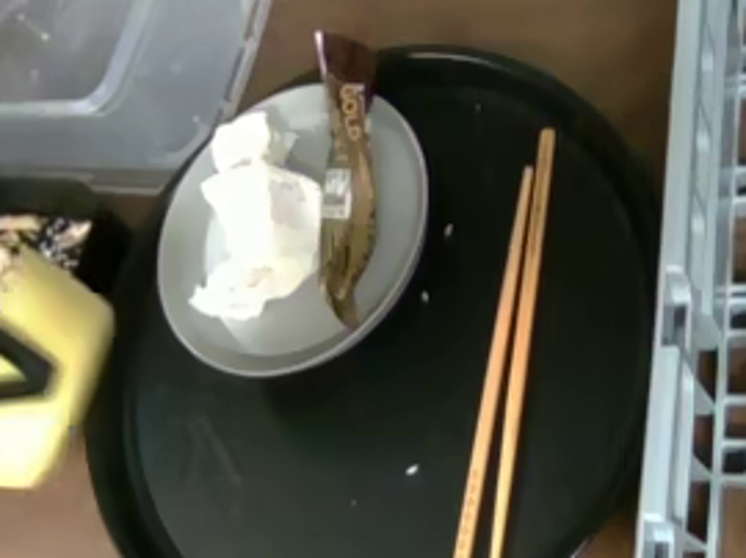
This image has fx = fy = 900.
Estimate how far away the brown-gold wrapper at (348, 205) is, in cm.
52.4
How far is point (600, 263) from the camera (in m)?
0.461
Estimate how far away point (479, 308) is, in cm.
48.5
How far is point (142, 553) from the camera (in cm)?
52.3
